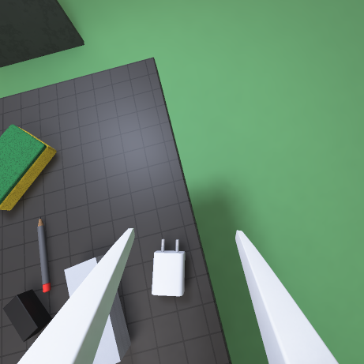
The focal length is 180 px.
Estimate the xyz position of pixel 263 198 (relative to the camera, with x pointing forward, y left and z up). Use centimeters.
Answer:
(82.3, -38.2, -7.5)

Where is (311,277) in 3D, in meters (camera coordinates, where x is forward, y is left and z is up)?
(0.728, -0.542, -0.395)

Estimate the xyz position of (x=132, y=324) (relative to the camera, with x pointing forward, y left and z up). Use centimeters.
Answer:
(23.6, 6.1, -17.9)

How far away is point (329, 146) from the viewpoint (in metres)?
0.836

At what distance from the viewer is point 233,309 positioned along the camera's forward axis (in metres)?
0.742

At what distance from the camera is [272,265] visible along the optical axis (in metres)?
0.757

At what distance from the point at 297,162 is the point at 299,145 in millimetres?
88

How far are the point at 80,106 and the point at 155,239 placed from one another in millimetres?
257

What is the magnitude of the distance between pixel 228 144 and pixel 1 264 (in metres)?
0.855

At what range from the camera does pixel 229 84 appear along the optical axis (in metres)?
0.980

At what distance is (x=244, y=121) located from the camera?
92.0cm

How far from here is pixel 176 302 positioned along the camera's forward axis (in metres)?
0.235

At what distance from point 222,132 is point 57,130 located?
75.5 centimetres

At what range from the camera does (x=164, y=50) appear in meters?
1.084

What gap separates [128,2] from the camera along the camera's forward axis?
1.209 meters

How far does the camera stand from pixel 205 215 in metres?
0.839
